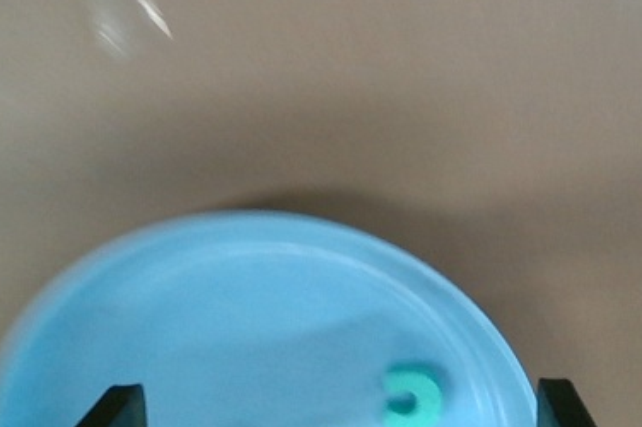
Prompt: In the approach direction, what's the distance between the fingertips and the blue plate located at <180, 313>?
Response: 7.3 cm

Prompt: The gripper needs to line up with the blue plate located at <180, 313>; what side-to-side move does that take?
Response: left 6.5 cm

